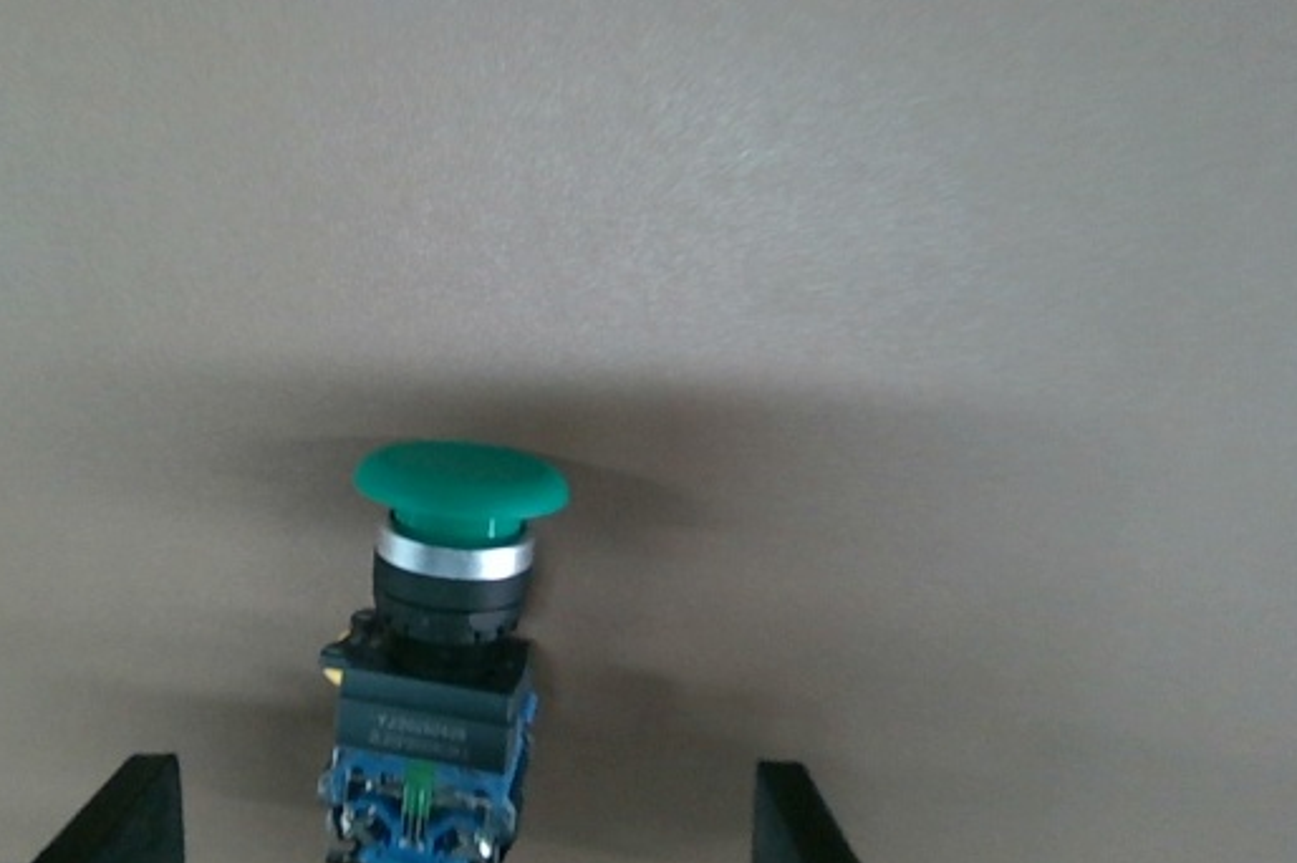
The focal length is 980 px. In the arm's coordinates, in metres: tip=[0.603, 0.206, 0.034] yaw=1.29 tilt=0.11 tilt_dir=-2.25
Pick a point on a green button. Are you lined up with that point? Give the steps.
Green button: pixel (440, 642)
Where the gripper would land: (488, 754)
Gap right in the image ≈ -0.010 m
Gap up in the image ≈ 0.019 m
Image right, in the arm's axes = (cos(yaw), sin(yaw)) = (cos(1.29), sin(1.29)) = (0.277, 0.961)
Image up, in the arm's axes = (-sin(yaw), cos(yaw)) = (-0.961, 0.277)
Move = gap right × image right + gap up × image up = -0.010 × (0.277, 0.961) + 0.019 × (-0.961, 0.277) = (-0.021, -0.004) m
Goal = tip + move = (0.603, 0.206) + (-0.021, -0.004) = (0.582, 0.202) m
Distance to move = √((-0.021)² + (-0.004)²) = 0.021 m
Lined up (within 0.02 m)? 0.021 ≥ 0.02, so no
